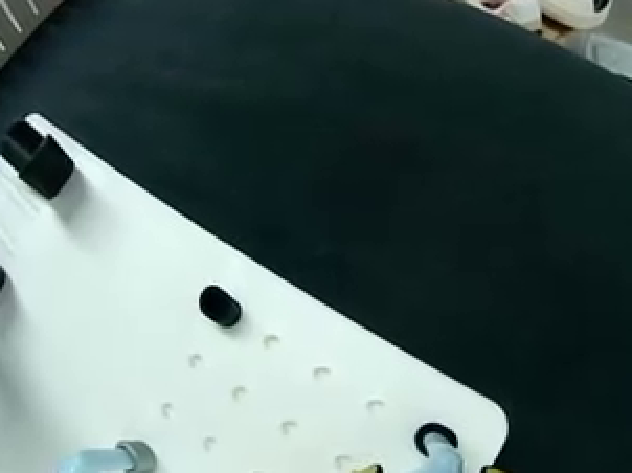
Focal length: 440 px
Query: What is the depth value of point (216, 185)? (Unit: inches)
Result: It's roughly 7 in from the lens.
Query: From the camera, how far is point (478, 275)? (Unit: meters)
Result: Roughly 0.15 m.
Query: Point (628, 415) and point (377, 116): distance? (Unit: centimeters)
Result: Estimated: 15 cm.
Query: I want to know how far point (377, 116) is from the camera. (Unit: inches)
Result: Estimated at 7 in.
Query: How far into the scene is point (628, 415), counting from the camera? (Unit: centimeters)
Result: The depth is 11 cm.
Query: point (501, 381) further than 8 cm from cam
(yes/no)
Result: Yes.
